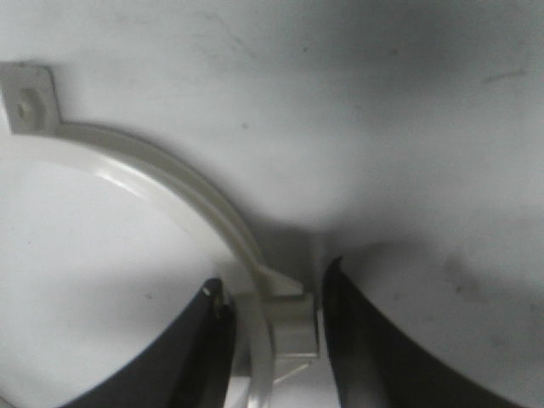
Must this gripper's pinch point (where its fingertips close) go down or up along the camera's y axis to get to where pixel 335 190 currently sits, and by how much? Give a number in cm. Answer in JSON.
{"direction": "up", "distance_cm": 3.3}

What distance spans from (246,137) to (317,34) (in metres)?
0.032

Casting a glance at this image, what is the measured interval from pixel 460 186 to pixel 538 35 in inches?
1.58

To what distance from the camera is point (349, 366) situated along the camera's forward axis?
88 mm

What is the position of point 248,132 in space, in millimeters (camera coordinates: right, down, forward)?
(-6, -17, 113)

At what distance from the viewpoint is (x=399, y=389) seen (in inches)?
2.53

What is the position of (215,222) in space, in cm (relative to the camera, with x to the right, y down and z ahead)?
(-1.4, 0.7, 10.8)

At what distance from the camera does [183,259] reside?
126 mm

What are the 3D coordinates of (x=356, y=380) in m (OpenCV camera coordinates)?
(0.017, 0.036, 0.082)

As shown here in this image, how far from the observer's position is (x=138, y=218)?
12.4cm

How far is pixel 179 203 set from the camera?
0.105 metres

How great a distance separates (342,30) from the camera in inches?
4.12

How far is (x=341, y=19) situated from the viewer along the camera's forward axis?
10.4cm

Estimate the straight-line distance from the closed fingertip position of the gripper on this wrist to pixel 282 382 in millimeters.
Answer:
33

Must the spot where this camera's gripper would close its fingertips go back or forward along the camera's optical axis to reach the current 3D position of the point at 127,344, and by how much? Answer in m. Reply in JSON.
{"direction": "forward", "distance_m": 0.019}

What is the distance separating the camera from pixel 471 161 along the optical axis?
11.0 centimetres

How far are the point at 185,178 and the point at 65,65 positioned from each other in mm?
44

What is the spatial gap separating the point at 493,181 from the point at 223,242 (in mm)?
72

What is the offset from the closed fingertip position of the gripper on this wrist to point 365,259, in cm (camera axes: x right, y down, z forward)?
(2.4, -1.3, 0.3)

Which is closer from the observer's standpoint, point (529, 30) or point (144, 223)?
point (529, 30)

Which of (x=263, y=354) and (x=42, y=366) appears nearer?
(x=263, y=354)

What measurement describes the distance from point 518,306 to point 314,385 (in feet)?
0.210

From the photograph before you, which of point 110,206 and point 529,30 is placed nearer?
point 529,30

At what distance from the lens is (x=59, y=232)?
12.8 cm

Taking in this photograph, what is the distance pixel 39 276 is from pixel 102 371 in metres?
0.037
